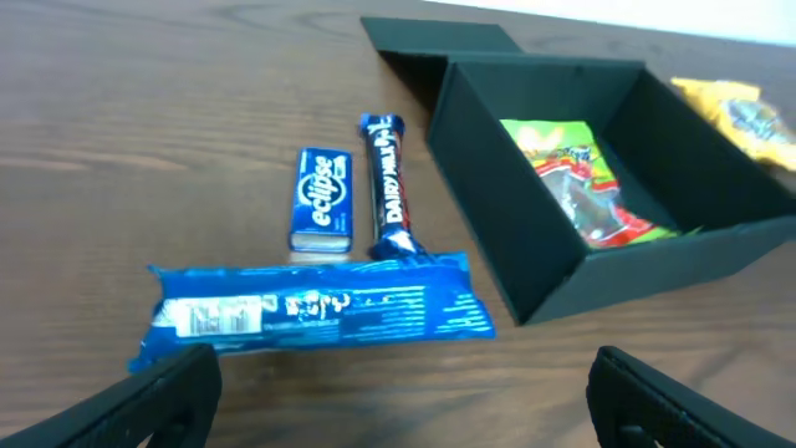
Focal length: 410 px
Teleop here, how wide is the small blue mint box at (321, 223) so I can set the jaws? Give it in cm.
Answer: ~3.7 cm.
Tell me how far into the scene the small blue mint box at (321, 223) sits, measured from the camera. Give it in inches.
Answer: ~9.9 in.
